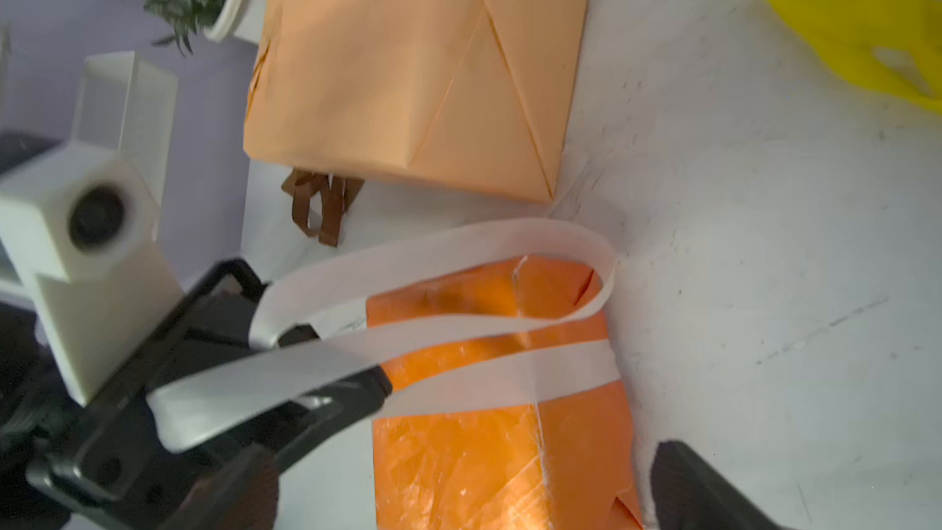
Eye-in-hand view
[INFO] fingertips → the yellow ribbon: 23.7 cm.
